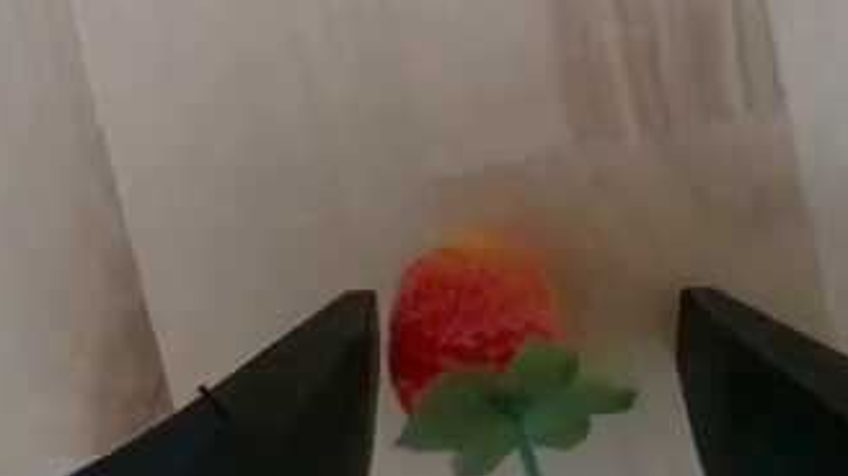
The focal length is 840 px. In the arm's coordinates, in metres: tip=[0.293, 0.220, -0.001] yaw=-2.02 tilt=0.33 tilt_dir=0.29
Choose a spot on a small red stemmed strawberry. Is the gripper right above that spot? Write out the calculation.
Small red stemmed strawberry: pixel (474, 311)
Spot straight below the gripper: (525, 319)
Error right in the image: about -0.004 m
Error up in the image: about 0.005 m
Image right, in the arm's axes = (cos(yaw), sin(yaw)) = (cos(-2.02), sin(-2.02)) = (-0.434, -0.901)
Image up, in the arm's axes = (-sin(yaw), cos(yaw)) = (0.901, -0.434)
Move = error right * image right + error up * image up = -0.004 * (-0.434, -0.901) + 0.005 * (0.901, -0.434) = (0.006, 0.001) m
Target = tip + move = (0.293, 0.220) + (0.006, 0.001) = (0.299, 0.221) m
Distance to move = sqrt(0.006^2 + 0.001^2) = 0.006 m
Lined up (within 0.02 m)? 0.006 < 0.02, so yes
